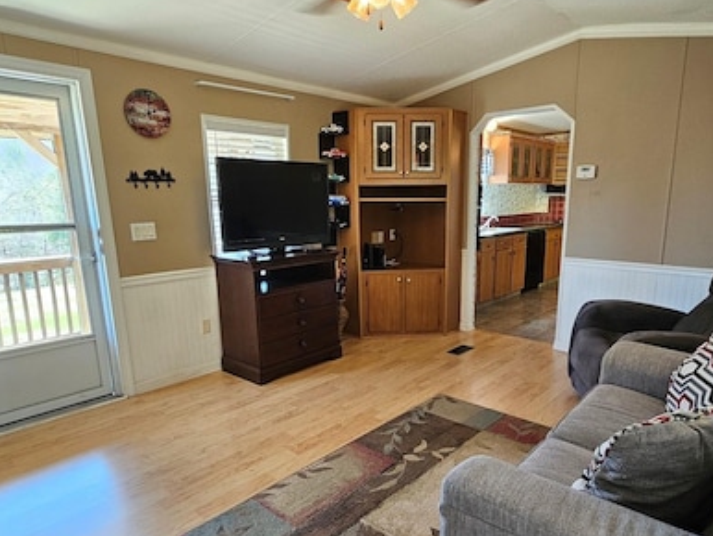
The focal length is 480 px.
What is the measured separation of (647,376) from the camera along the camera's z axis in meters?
1.98

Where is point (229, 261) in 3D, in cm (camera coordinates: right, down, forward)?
(-91, -2, 357)

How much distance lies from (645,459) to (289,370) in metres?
2.95

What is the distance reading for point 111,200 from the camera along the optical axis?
3230 mm

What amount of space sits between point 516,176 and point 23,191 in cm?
532

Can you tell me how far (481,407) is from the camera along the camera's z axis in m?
2.96

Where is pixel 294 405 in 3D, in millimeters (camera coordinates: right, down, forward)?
(-398, 928, 3099)

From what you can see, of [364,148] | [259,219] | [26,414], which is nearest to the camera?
[26,414]

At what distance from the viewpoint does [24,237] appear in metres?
3.00

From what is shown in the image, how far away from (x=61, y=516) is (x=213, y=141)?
2649 millimetres

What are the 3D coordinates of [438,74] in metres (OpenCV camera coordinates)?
(0.76, -1.69, 4.43)

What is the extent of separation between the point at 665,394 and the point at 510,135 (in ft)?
15.8

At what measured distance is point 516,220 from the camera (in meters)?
6.87

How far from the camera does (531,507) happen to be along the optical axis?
100 cm

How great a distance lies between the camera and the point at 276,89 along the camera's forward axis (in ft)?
13.4

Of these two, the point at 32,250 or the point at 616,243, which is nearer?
the point at 32,250

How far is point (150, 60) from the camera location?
11.1 ft

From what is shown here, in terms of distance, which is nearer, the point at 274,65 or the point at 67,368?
the point at 67,368

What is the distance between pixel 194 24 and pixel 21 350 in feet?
7.22

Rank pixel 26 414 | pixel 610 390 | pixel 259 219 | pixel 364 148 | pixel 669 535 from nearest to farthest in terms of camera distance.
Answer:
pixel 669 535 < pixel 610 390 < pixel 26 414 < pixel 259 219 < pixel 364 148

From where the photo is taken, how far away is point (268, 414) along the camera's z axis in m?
2.98

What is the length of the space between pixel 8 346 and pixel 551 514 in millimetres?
3180

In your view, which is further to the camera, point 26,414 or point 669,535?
point 26,414
